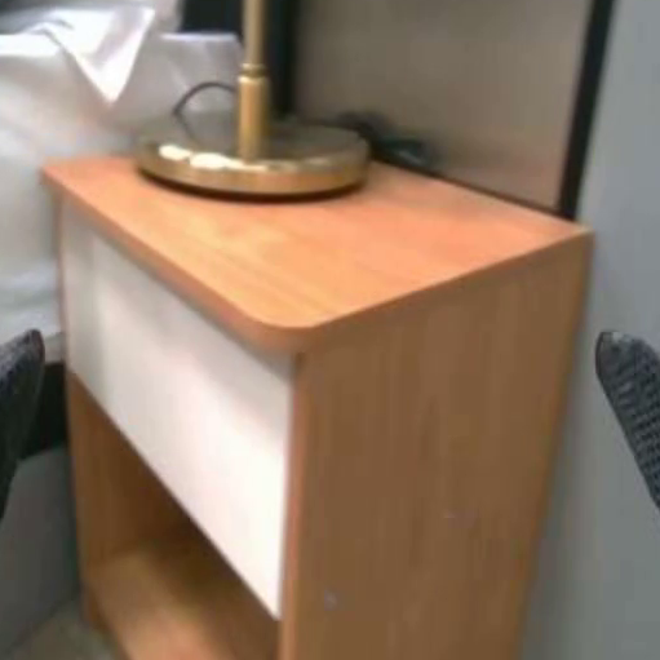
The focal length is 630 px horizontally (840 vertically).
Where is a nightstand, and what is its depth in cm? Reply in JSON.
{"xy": [367, 394], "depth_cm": 41.8}
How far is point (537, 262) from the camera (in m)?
0.527
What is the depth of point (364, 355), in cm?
40.6
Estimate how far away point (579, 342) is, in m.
0.606
